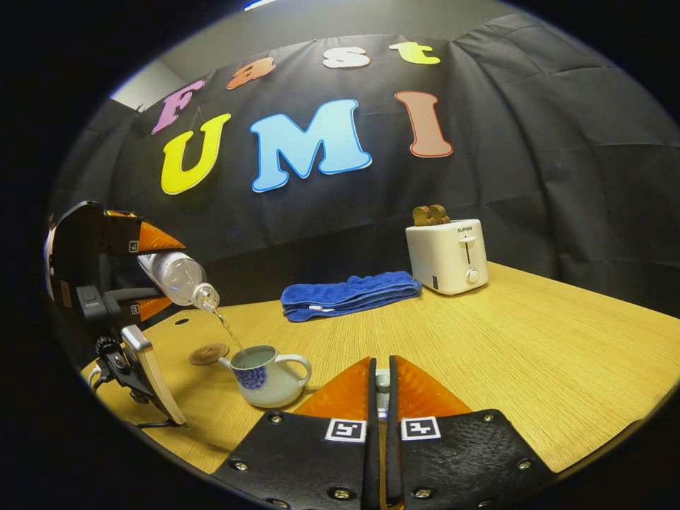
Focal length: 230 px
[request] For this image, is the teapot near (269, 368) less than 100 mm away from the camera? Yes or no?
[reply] No
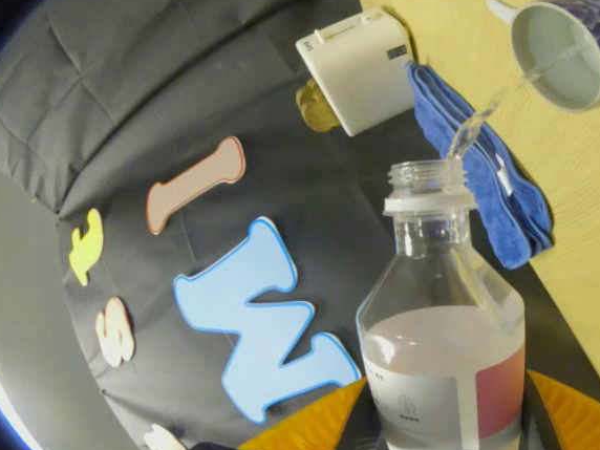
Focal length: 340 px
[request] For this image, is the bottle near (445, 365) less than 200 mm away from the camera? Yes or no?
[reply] Yes
